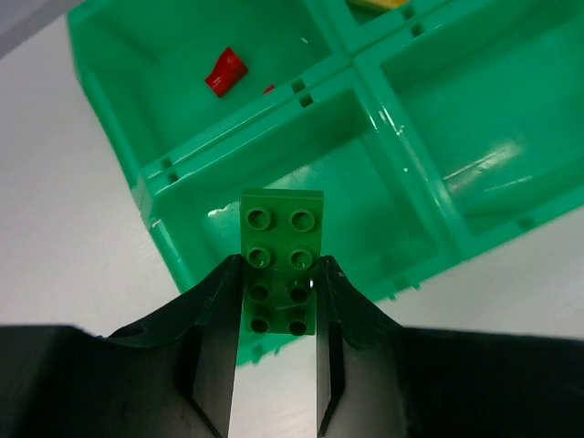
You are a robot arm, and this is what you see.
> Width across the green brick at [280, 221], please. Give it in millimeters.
Maybe 27 mm.
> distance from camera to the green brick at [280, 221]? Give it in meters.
0.132 m from the camera.
